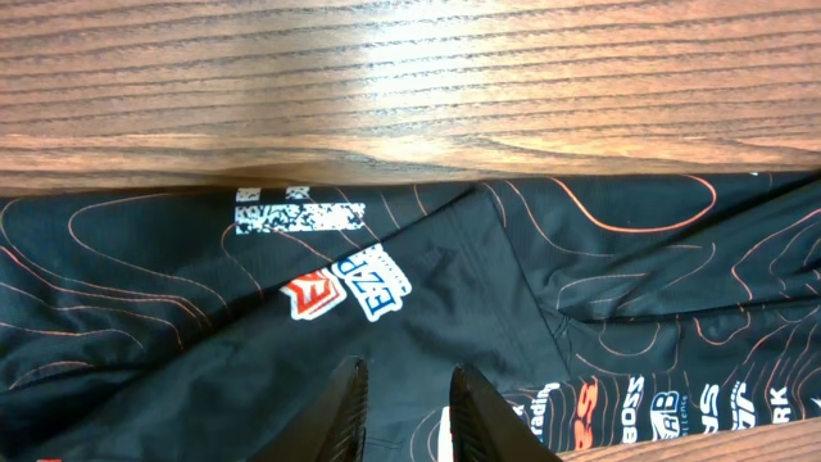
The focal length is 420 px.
Prompt: Hey, can you tell me if the small red-and-white logo is wider than 1 cm?
Response: yes

Prompt: Given the dark garment @ (617, 289), is the small red-and-white logo left or right of it in the image?
Response: left

